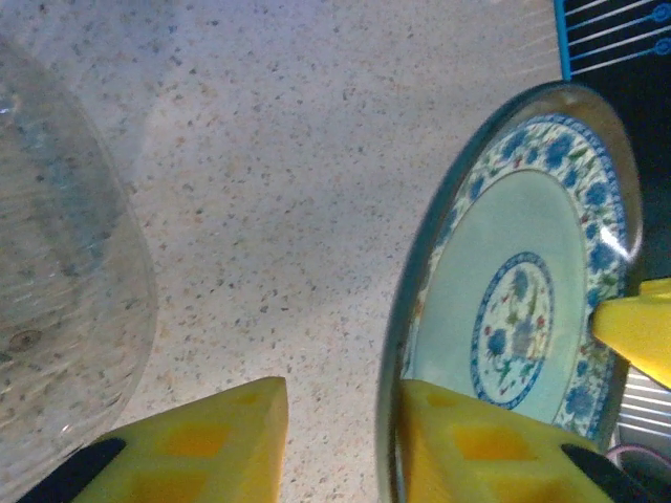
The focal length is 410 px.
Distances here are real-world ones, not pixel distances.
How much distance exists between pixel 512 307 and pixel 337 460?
0.473 ft

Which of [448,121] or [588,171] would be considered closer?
[588,171]

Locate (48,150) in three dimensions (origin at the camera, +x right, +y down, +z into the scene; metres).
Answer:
(-0.096, -0.034, 0.135)

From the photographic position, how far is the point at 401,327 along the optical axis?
7.4 cm

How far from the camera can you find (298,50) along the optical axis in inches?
8.23

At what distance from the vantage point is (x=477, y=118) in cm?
34.1

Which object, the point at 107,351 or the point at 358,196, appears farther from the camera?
the point at 358,196

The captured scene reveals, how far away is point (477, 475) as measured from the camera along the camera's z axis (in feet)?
0.18

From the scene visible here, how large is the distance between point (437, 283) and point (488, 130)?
1.52 inches

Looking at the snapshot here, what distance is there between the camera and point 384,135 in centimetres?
25.6

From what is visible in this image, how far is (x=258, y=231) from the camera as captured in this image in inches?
7.54

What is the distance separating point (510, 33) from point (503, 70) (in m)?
0.04

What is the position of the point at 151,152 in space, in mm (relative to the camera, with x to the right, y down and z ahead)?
(-72, -38, 158)

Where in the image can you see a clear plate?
(52, 314)

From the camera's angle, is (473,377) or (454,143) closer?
(473,377)

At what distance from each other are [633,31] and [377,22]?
0.42 metres

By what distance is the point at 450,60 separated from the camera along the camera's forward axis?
0.31 m

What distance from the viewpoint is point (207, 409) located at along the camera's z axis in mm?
74
